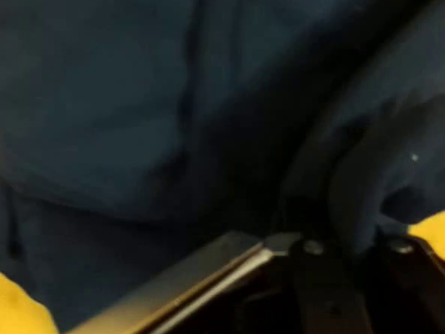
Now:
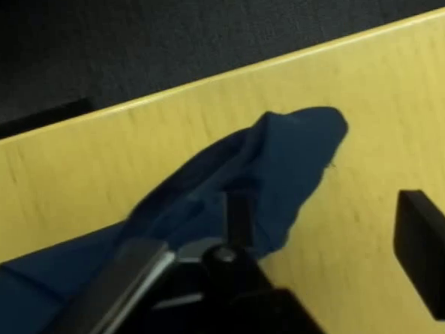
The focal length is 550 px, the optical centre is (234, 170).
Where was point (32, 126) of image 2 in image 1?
out of view
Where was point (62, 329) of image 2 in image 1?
on the gripper
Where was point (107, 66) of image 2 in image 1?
out of view
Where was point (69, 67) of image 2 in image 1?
out of view
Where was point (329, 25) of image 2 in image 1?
out of view
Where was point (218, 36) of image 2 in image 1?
out of view
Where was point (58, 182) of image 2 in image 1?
out of view
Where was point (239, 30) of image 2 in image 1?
out of view
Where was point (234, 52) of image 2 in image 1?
out of view
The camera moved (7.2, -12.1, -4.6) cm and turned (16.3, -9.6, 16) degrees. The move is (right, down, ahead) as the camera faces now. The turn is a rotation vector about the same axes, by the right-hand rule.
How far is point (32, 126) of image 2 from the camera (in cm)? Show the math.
Match in image 1: out of view, so can't triangulate
Depth by eye: about 103.9 cm
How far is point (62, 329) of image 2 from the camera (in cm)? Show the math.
Match in image 1: it moves with the camera, so can't triangulate
Depth by eye: about 9.5 cm
